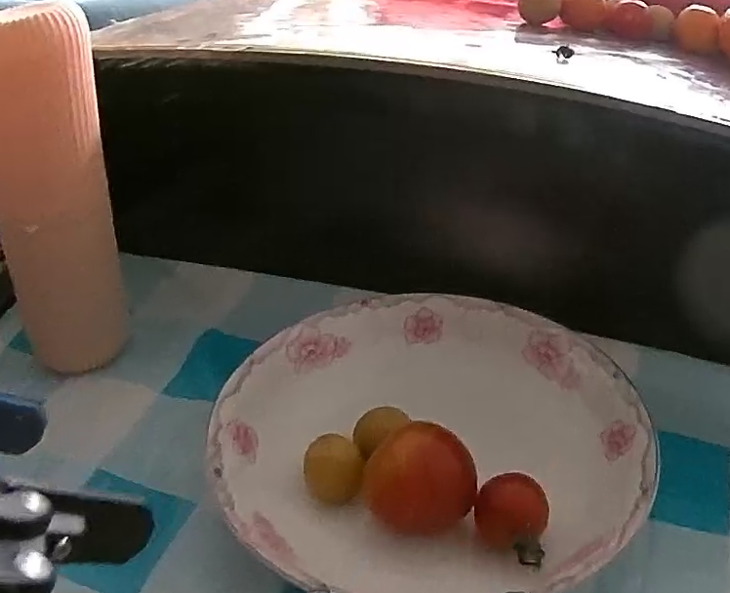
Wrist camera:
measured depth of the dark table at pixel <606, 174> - 318mm
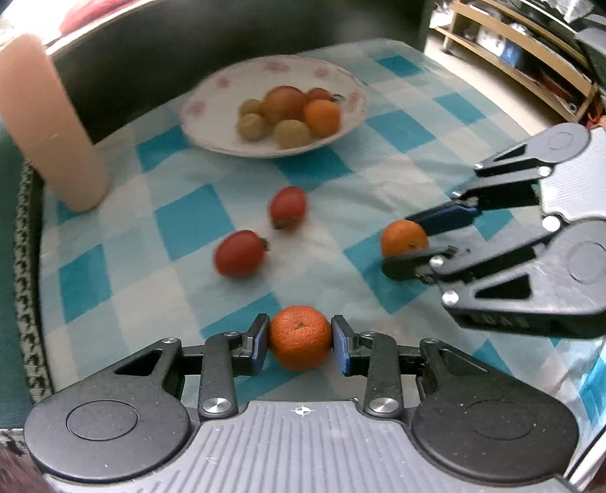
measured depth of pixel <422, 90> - 294mm
